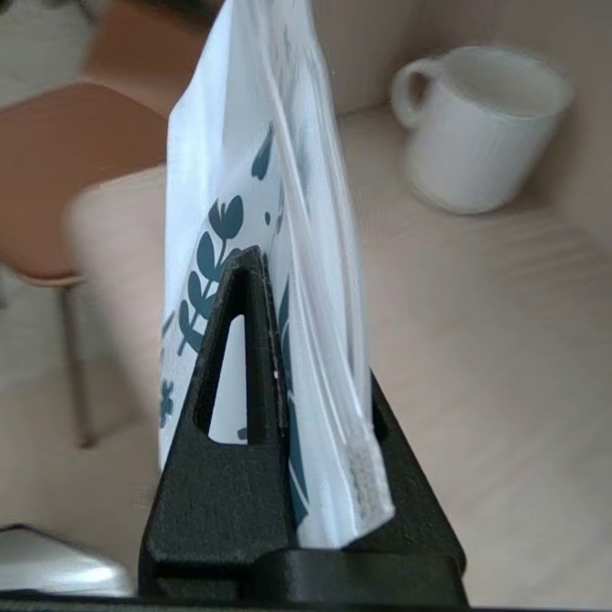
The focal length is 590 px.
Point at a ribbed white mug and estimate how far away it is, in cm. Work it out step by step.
Location: (475, 129)
Endpoints: (470, 46), (504, 205)
Size in the image = √((504 - 470)² + (205 - 46)²) = 163 px
Physical size ≈ 12.0 cm
Depth = focal length · physical size / size in the image = 590 · 12.0 / 163 = 43.4 cm
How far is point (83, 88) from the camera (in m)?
1.044
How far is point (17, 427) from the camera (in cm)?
113.6
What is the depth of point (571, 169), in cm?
44.2
